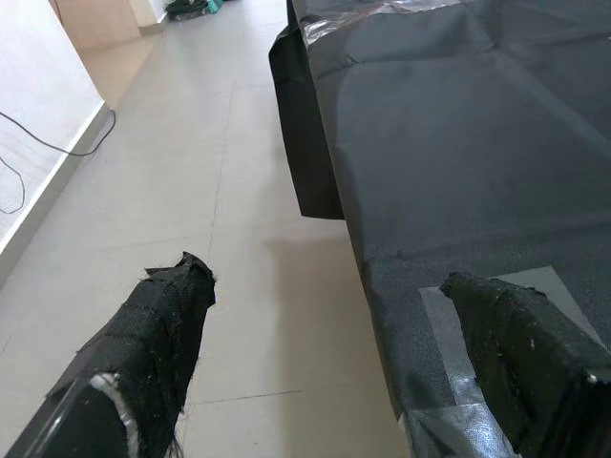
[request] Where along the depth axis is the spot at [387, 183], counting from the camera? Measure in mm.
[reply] roughly 202 mm
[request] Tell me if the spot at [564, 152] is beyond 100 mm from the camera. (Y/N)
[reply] Y
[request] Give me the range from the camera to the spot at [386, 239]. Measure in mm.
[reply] roughly 176 mm
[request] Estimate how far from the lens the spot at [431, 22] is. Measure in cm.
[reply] roughly 34.0 cm
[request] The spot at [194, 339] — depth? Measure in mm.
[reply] roughly 88 mm
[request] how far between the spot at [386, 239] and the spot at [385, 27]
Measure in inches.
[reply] roughly 10.2 in
